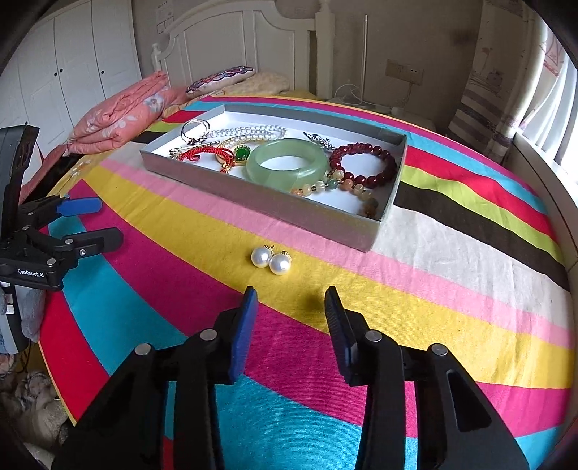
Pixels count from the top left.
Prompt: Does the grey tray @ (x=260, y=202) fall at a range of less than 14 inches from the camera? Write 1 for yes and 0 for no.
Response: 1

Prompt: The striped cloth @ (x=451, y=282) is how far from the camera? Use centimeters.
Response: ~13.2 centimeters

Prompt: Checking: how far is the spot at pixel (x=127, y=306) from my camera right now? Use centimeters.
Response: ~12.8 centimeters

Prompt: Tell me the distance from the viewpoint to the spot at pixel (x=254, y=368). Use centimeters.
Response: ~10.6 centimeters

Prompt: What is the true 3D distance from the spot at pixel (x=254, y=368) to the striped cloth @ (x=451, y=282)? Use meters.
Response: ~0.146 meters

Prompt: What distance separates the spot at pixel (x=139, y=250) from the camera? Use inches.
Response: ~6.3 inches

